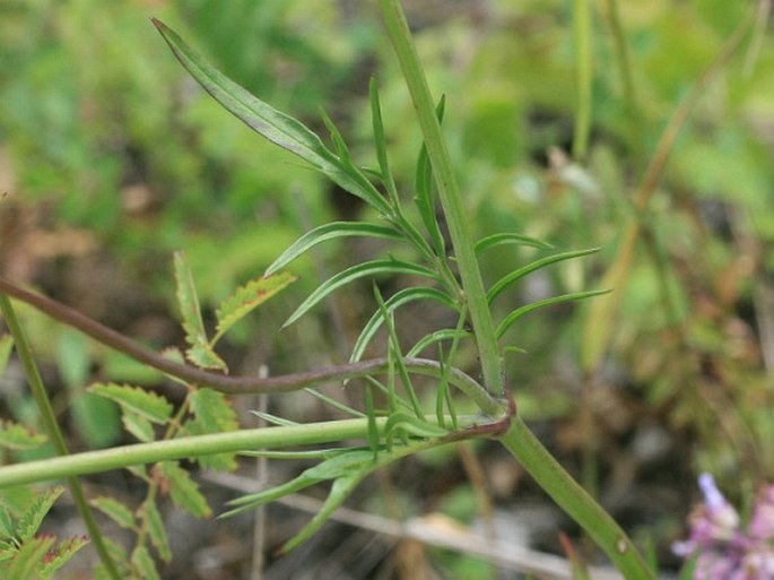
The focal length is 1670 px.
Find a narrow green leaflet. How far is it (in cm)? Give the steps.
Pixel: (272, 122)
Endpoints: (153, 20), (390, 210)
Apparent size = sqrt((390 - 153)^2 + (210 - 20)^2) = 304 px
True size ≈ 4.0 cm
Depth = focal length * true size / apparent size = 1670 * 4.0 / 304 = 22.0 cm
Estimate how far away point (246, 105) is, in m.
0.22
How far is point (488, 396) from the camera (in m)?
0.23
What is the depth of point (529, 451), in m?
0.23
